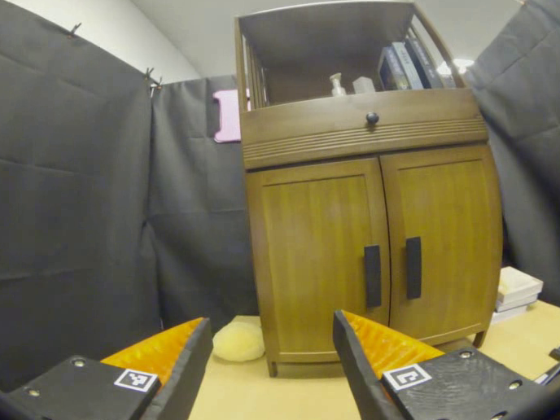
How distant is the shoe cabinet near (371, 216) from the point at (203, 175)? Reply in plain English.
I get 3.2ft.
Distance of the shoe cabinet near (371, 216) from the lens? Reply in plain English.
It's about 1.7ft away.
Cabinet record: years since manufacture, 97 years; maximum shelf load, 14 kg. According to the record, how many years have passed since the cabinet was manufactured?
According to the record, 97 years have passed since the cabinet was manufactured.
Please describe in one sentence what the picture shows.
The picture shows a brown wooden cabinet with two closed doors, a drawer and an open upper shelf holding books, standing before dark curtains, with the two fingers of a gripper in the foreground.
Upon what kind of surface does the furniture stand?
It stands on a flat, light tan surface.
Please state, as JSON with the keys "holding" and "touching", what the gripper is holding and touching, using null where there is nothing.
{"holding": null, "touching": null}
